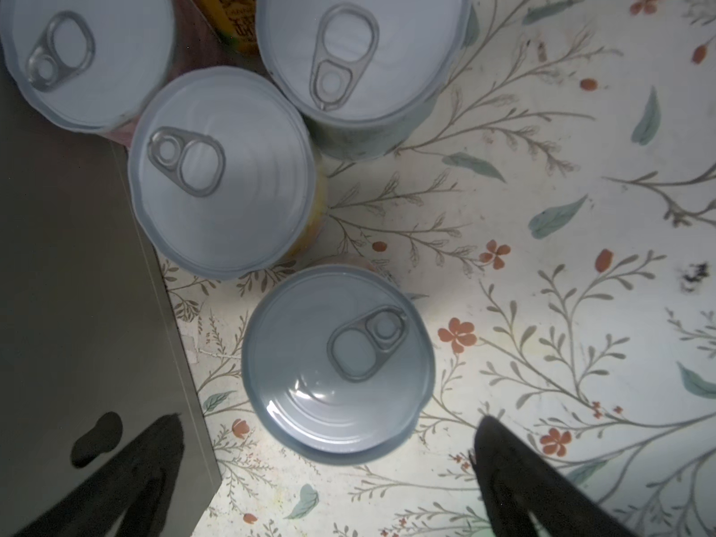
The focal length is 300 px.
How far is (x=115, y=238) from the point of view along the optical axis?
5.79 inches

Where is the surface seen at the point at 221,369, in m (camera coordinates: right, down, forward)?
(-0.086, 0.059, 0.182)

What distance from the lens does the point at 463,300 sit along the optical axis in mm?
176

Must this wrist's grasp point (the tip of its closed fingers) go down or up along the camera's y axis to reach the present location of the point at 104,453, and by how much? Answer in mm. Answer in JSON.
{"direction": "down", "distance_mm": 25}

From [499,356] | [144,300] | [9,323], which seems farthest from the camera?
[499,356]

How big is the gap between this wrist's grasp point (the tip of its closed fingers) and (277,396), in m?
0.031

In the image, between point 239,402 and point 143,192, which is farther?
point 239,402

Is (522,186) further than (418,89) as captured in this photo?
Yes

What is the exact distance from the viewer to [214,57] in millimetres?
138

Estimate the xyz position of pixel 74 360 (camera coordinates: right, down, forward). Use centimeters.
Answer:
(-11.7, 3.6, 11.4)

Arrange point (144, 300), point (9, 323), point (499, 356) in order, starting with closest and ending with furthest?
1. point (9, 323)
2. point (144, 300)
3. point (499, 356)

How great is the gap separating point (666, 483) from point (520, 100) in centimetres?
21.0

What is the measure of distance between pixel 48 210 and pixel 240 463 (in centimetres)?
16.8

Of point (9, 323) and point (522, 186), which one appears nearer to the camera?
point (9, 323)

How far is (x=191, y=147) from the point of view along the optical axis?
0.361 feet

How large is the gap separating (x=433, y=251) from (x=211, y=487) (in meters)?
0.189

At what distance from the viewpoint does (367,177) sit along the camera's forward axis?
0.556ft

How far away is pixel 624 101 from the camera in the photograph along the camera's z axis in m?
0.165

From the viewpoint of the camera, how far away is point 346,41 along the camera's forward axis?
4.18 inches

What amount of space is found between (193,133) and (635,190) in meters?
0.213

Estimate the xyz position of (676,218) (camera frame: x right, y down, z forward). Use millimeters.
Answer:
(160, -24, 170)

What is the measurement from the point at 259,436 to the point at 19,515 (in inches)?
4.39

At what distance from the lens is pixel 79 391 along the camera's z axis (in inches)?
4.47

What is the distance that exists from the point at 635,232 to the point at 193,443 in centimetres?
26.6

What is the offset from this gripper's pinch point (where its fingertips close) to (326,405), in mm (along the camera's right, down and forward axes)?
(-2, 1, 22)

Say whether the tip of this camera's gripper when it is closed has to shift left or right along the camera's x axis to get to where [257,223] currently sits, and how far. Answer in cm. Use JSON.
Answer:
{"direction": "left", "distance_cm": 2.8}

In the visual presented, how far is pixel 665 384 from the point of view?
18.0 cm
